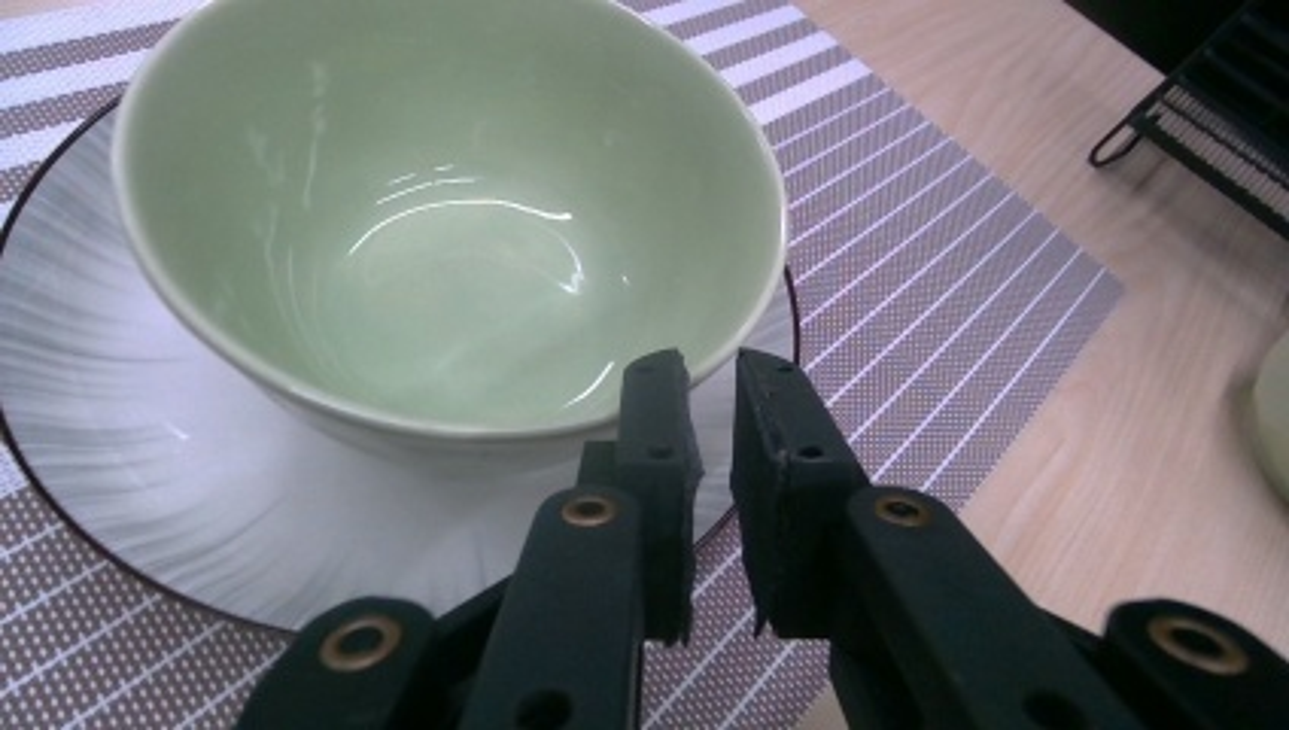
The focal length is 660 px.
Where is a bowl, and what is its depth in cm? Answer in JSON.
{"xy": [448, 190], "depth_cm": 18.6}
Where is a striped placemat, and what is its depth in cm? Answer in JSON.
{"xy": [956, 296], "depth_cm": 25.1}
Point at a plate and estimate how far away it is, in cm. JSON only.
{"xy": [275, 521], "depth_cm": 14.2}
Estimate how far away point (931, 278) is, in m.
0.25
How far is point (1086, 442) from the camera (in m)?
0.23
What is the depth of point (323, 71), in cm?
14.5
